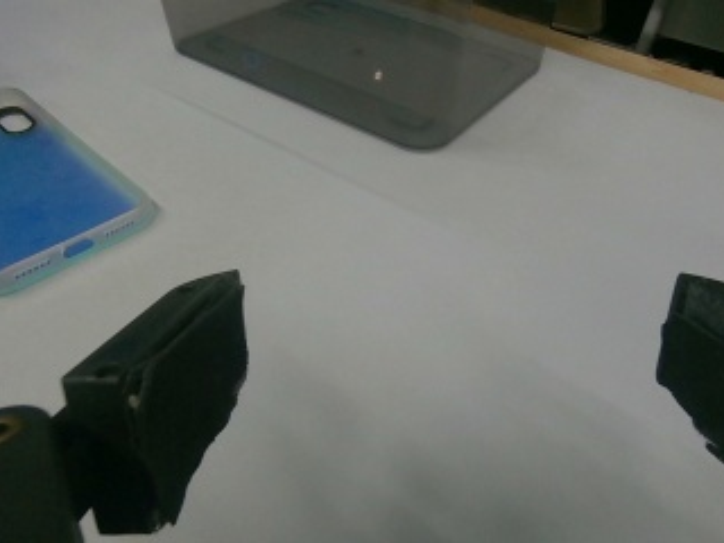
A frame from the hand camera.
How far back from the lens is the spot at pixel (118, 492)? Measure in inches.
About 2.6 in.
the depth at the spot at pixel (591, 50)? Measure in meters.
About 0.411 m.
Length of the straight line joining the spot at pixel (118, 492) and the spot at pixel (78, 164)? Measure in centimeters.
About 24.0 cm.
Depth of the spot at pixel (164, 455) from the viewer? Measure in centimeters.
About 6.8 cm.
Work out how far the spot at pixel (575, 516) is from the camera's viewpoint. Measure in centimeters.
About 14.1 cm.
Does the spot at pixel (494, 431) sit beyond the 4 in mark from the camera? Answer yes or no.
Yes.
